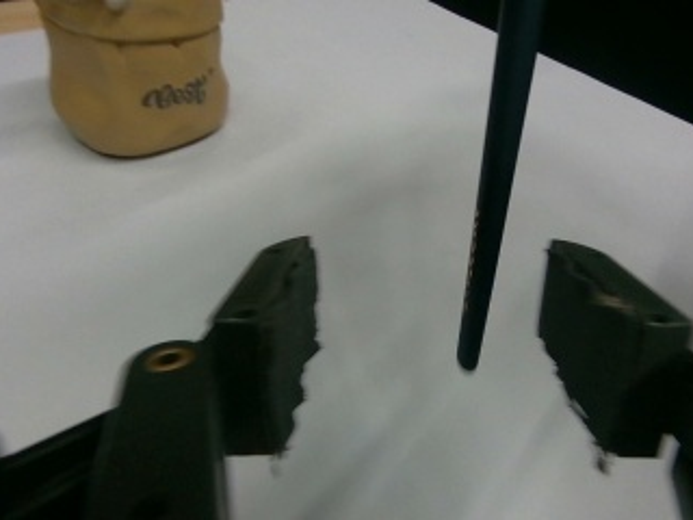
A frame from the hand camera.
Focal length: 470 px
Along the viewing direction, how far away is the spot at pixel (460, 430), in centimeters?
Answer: Around 17.2 cm.
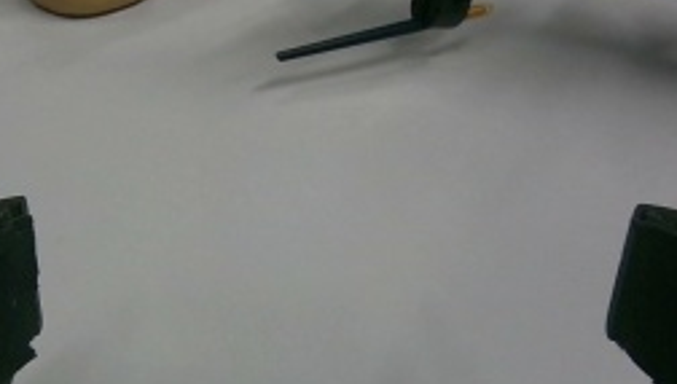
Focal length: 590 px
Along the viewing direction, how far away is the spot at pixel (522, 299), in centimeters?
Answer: Around 22.2 cm.
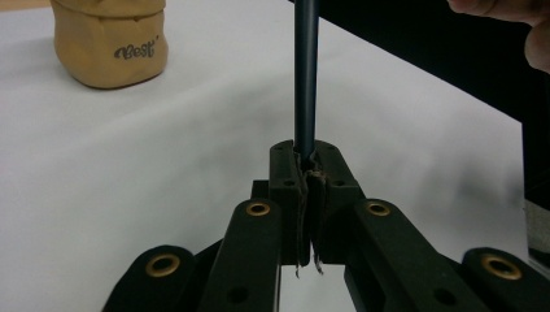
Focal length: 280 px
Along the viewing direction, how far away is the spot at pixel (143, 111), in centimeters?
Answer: Around 22.8 cm.
